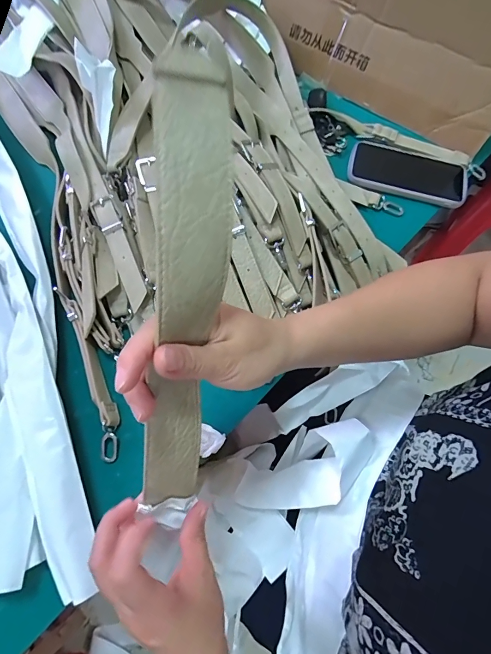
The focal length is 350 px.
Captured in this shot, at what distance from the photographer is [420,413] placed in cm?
47.0

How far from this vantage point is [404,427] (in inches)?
17.81

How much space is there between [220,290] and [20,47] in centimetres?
65.5

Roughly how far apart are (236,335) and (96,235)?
30.7 cm

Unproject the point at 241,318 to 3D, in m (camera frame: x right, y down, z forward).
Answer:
(-0.003, -0.005, 0.229)

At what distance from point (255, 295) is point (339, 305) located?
5.62 inches

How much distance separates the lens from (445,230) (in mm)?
1153

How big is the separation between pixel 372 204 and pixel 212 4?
431 mm

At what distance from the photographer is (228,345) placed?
0.219m

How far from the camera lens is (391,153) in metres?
0.553

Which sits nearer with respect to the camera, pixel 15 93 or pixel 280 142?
pixel 280 142

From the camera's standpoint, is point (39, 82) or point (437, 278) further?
point (39, 82)

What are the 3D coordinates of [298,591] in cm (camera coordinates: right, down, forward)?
(6.3, 31.0, 41.5)

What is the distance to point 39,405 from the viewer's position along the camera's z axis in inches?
13.62

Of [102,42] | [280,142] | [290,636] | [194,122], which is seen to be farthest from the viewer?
[102,42]

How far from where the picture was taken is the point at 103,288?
1.341 feet

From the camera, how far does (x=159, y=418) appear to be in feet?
0.735

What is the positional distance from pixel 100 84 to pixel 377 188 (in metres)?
0.408

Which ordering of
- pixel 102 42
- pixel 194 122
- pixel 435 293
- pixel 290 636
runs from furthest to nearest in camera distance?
pixel 102 42
pixel 290 636
pixel 435 293
pixel 194 122

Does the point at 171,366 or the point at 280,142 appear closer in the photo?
the point at 171,366

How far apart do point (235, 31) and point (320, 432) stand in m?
0.661

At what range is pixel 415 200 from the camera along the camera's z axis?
52.0cm

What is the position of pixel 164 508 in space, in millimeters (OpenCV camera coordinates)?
(-64, 143, 278)
